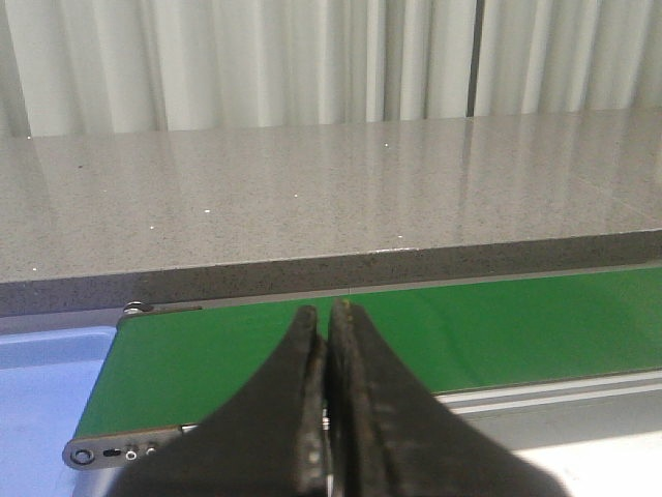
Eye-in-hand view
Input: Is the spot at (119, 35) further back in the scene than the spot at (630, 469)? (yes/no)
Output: yes
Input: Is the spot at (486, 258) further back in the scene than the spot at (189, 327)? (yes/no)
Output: yes
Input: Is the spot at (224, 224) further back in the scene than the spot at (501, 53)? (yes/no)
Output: no
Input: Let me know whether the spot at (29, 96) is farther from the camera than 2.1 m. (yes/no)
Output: no
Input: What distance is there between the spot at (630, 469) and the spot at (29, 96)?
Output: Roughly 1.14 m in a straight line.
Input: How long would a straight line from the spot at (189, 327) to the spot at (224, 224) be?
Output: About 0.19 m.
